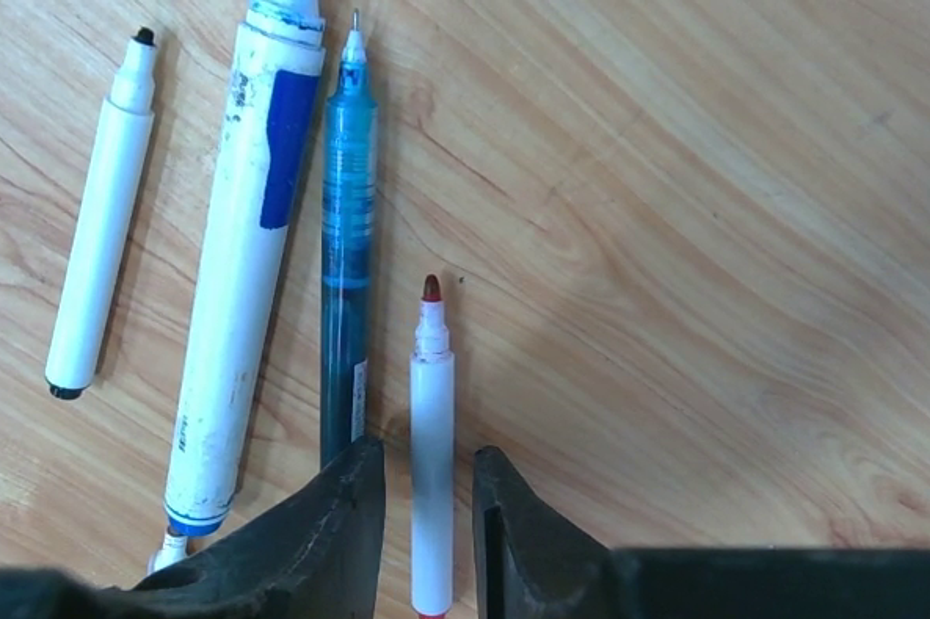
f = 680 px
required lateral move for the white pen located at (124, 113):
left
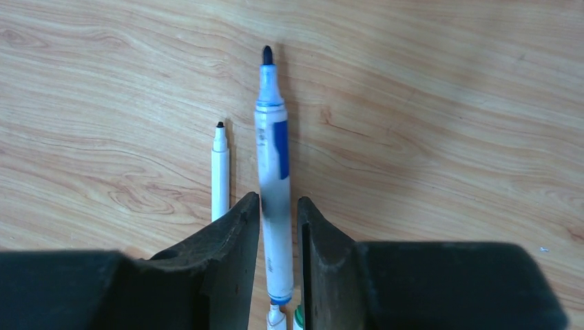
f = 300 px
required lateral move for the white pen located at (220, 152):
left
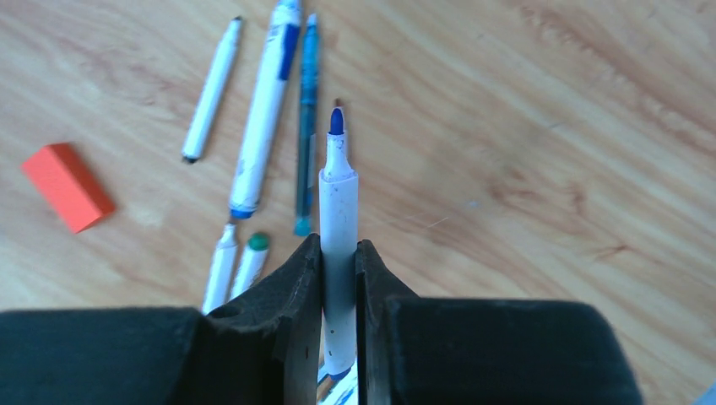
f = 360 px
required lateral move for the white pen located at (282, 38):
left
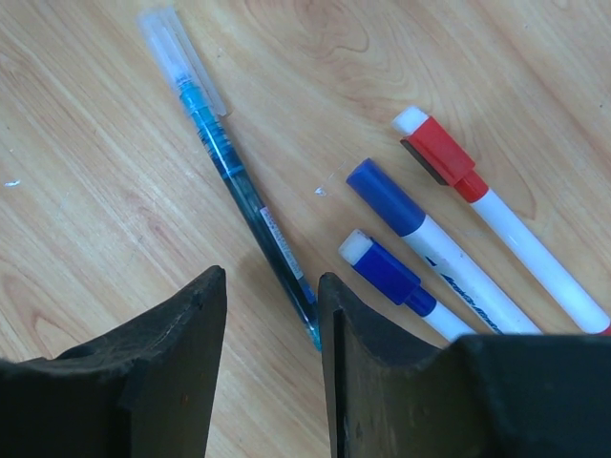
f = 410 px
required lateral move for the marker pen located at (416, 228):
right
